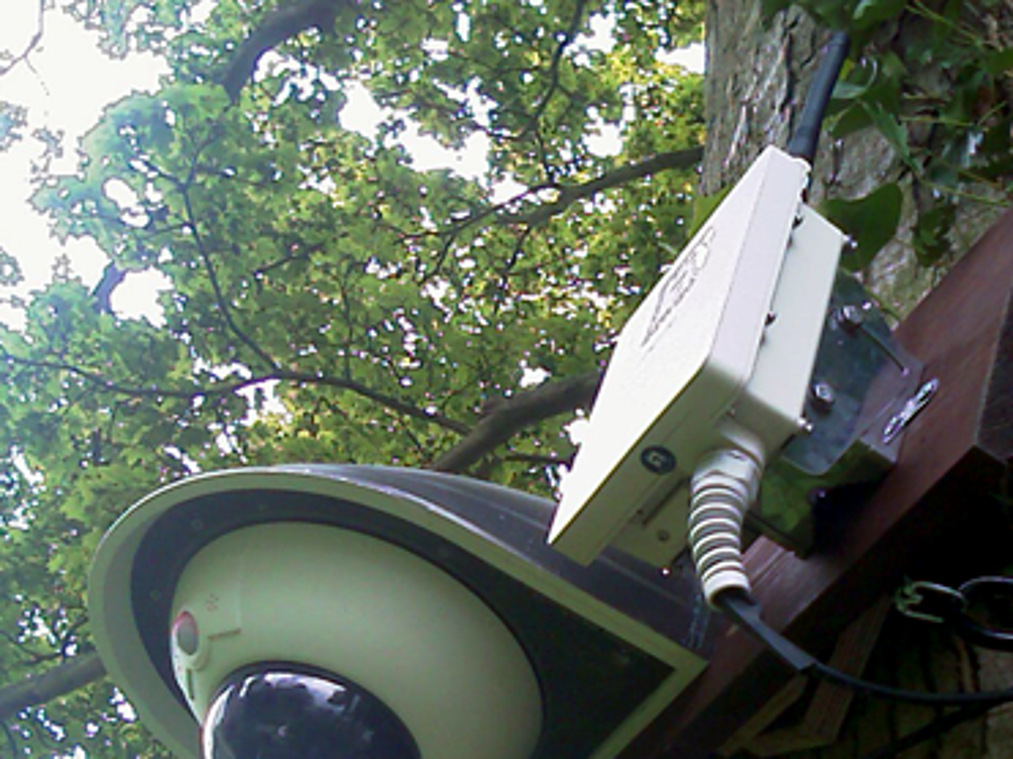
[request] What's the distance from my viewpoint to the dome security camera at 383,656 in cm?
[reply] ~93.1 cm
[request] Give me the direct distance from the wifi access point box at 703,367 to the dome security camera at 383,656. Give it in cm.
[reply] ~23.4 cm
[request] the depth at the surface at 1003,727 in cm?
[reply] ~86.2 cm
[request] Can you tell if the brown metal mounting bracket at 825,577 is more than 200 cm away from the camera? Write 1 for yes and 0 for no.
[reply] 0
[request] How far is the brown metal mounting bracket at 825,577 from the surface at 899,506 in cm?
[reply] ~4.9 cm
[request] What is the Euclidean distance between the surface at 1000,129 and the surface at 1003,727 in cm?
[reply] ~33.7 cm
[request] I'd like the distance from the camera to the wifi access point box at 703,367. Give it in cm.
[reply] ~78.7 cm
[request] Estimate how far from the lens the surface at 899,506 is. Give it in cm.
[reply] ~83.3 cm
